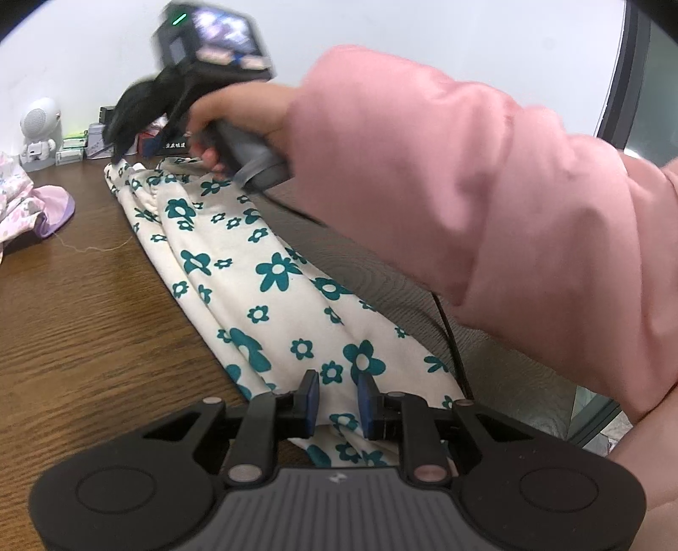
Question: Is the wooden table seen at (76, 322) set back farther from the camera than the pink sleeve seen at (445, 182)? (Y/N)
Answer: Y

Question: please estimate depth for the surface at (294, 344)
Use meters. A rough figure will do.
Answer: 0.17 m

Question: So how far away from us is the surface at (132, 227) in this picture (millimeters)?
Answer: 230 mm

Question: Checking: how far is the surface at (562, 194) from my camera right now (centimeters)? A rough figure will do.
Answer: 10 cm

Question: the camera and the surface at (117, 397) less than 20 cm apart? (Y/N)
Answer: Y

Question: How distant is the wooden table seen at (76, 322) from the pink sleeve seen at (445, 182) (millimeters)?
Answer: 223 mm

